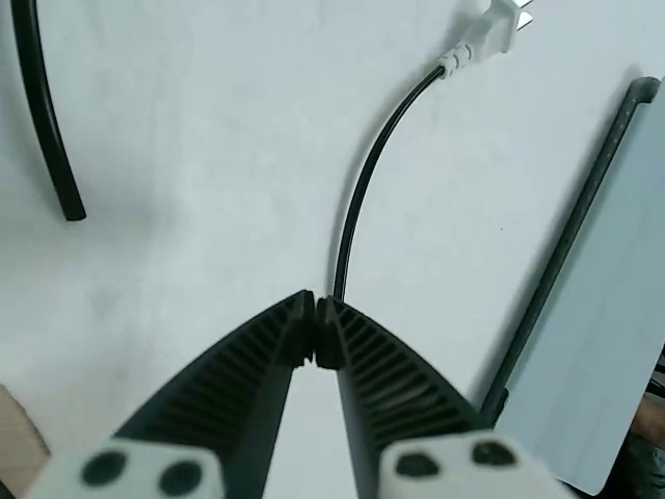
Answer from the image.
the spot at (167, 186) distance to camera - 0.15 m.
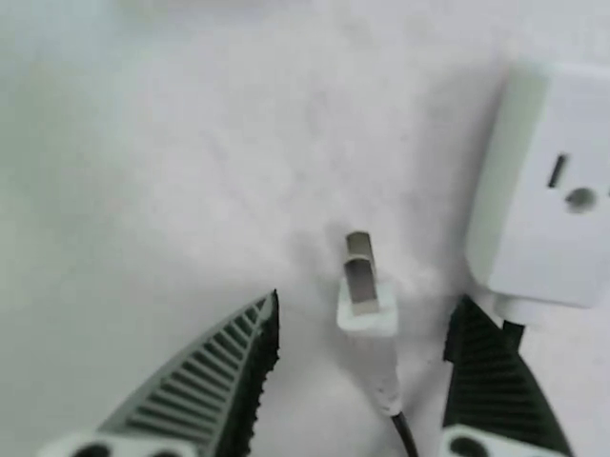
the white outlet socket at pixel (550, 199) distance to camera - 0.09 m.
